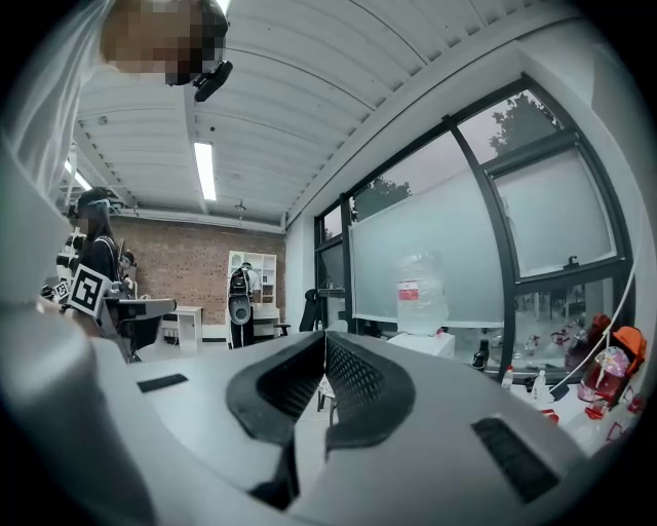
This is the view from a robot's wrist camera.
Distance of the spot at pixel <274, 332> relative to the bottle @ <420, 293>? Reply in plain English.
Roughly 10.1 feet.
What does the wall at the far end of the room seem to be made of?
It seems to be made of brown bricks.
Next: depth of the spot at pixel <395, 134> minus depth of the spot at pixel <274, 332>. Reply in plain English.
Looks like -5.6 feet.
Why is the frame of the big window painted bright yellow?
It isn't yellow; the frame is dark.
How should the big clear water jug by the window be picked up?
Grip it firmly and keep it upright, since its thin plastic sides could flex or slip.
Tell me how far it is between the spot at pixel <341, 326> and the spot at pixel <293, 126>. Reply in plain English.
I get 7.6 feet.
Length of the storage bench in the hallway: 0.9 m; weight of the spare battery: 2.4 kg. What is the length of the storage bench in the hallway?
0.9 m
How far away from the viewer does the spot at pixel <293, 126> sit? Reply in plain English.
About 4.7 feet from the camera.
